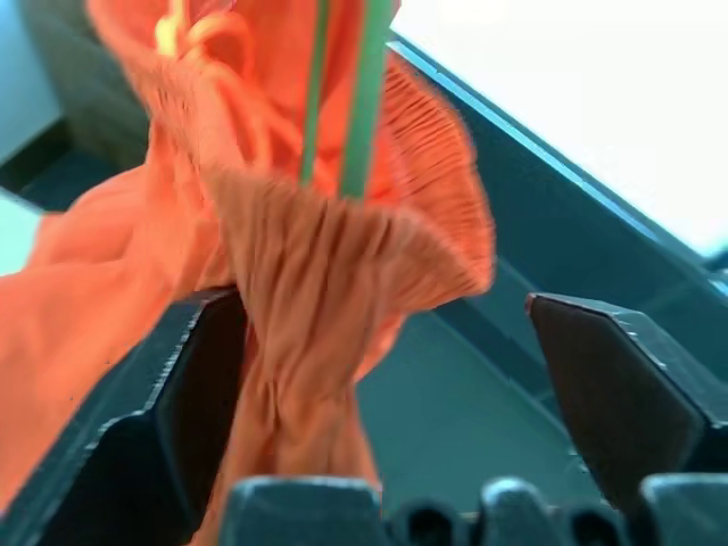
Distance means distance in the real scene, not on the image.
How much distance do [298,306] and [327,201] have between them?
1.8 cm

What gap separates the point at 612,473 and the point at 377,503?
46 millimetres

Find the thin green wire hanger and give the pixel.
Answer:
(364, 98)

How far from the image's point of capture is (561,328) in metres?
0.09

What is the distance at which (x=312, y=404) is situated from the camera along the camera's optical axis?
76 mm

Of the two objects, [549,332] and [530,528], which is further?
[549,332]

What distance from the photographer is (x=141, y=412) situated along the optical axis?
0.06m

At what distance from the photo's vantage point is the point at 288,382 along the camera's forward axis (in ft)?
0.25

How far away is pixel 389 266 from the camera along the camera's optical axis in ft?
0.23

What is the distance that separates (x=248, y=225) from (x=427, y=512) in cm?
4.8

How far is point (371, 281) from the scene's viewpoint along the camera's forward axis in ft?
0.23

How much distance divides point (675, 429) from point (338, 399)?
0.167ft

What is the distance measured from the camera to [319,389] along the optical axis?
0.08 meters

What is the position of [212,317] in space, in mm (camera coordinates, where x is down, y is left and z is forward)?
(7, 24, 74)

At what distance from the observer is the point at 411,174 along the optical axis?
0.419 feet

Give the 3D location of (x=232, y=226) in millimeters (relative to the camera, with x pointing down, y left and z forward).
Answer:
(-7, 19, 70)
